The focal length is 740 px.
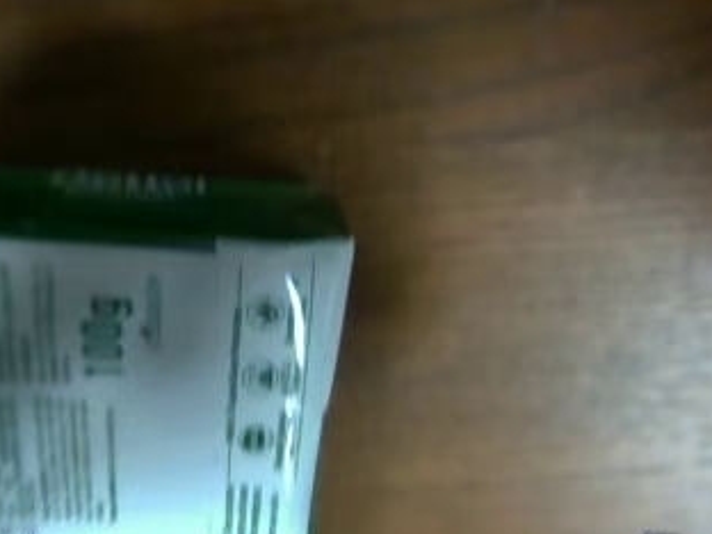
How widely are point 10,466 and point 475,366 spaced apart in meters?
0.074

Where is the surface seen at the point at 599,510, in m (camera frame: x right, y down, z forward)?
(0.045, 0.046, 0.140)

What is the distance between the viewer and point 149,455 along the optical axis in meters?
0.092

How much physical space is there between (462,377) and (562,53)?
0.174 feet

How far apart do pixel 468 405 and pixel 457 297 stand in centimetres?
2.0

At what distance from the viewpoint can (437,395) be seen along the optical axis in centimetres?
12.8

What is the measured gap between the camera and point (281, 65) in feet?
0.348

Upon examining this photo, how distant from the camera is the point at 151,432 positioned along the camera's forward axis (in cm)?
9.1

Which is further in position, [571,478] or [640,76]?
[571,478]

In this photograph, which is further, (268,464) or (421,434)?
(421,434)

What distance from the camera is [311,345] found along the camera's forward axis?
9.1cm

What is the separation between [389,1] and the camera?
10.5 cm

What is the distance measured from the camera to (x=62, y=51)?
102 mm

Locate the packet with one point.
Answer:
(115, 475)

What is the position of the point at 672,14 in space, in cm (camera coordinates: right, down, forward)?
(4.4, -3.5, 11.0)

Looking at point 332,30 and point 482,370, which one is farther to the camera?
point 482,370

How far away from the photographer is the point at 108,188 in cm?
9.8

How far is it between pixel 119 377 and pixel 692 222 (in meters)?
0.090
